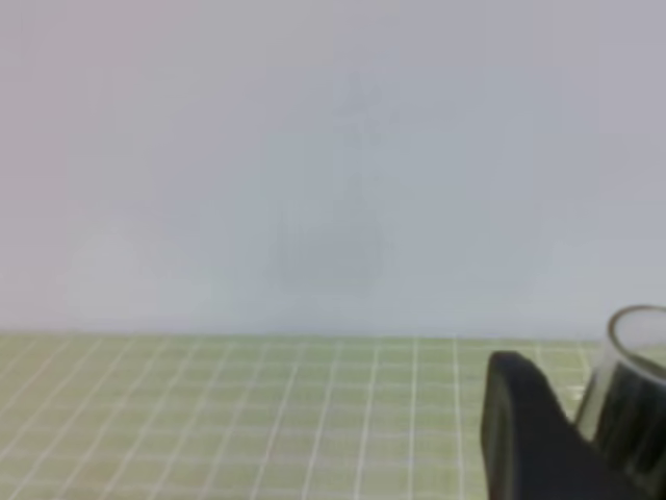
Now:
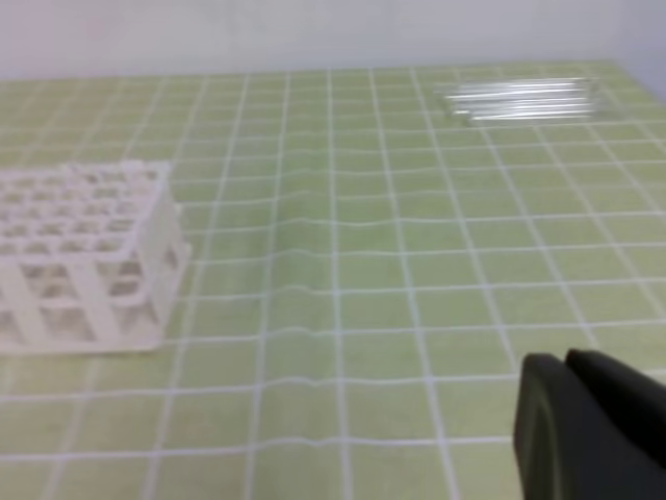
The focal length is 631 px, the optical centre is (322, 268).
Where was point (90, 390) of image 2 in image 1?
out of view
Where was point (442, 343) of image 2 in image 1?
out of view
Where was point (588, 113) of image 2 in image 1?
out of view
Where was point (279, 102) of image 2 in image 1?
[408, 387]
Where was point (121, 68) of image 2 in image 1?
[266, 329]
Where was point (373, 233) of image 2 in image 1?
out of view
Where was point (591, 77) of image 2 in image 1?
out of view
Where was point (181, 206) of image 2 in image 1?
out of view
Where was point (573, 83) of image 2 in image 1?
out of view
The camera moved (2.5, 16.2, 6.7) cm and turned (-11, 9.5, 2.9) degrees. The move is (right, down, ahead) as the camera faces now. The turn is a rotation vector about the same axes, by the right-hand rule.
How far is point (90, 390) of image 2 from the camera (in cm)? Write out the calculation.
Match in image 1: out of view, so can't triangulate
Depth ≈ 33.4 cm
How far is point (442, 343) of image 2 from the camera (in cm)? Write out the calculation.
Match in image 1: out of view, so can't triangulate
Depth ≈ 35.0 cm
